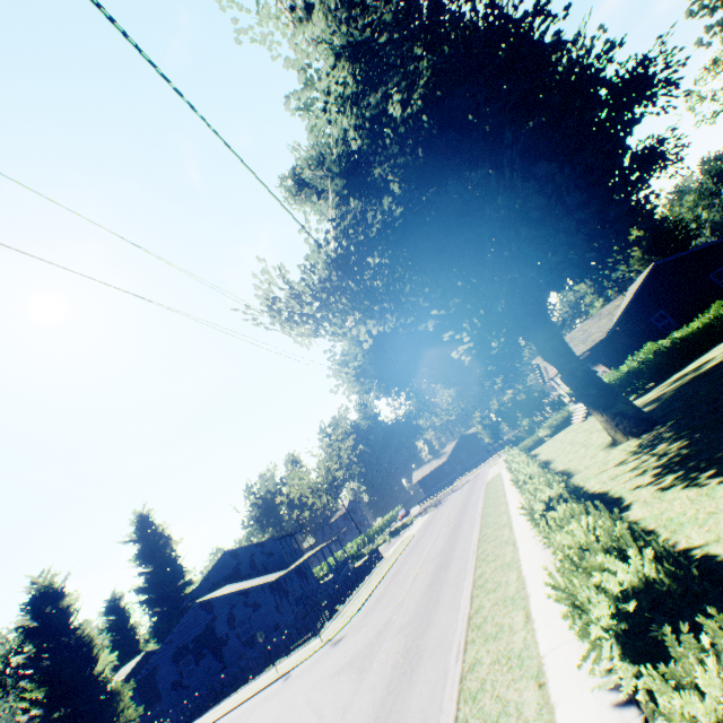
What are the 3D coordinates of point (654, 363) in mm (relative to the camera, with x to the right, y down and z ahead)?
(20045, 116, 24719)

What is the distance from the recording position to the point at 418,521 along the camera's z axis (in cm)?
4666

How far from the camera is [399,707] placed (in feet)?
28.3

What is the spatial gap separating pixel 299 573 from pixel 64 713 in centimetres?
2193

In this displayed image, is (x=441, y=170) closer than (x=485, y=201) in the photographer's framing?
No

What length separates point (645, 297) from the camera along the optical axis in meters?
28.6

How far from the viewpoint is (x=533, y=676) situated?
20.9 ft

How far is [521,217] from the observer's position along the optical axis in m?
10.9

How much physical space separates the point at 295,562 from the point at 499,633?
34270 millimetres

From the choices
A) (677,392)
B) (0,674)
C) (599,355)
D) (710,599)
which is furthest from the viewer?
(0,674)

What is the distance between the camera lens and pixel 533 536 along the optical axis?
12000mm

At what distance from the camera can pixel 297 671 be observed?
59.0 feet

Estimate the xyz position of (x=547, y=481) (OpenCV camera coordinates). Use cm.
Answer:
(638, 413, 1241)

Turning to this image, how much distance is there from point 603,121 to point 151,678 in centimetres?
6951

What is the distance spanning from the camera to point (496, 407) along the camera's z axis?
50.4 meters

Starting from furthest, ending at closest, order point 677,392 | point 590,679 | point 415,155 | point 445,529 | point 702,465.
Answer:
1. point 445,529
2. point 677,392
3. point 415,155
4. point 702,465
5. point 590,679

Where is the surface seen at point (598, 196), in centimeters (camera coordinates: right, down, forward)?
(606, -424, 926)

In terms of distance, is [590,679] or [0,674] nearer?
[590,679]

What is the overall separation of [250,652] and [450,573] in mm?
23554

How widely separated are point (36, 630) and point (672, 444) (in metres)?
43.0

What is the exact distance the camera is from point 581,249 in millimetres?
10266

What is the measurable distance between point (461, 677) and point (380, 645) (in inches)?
273

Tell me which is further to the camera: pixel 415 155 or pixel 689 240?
pixel 689 240
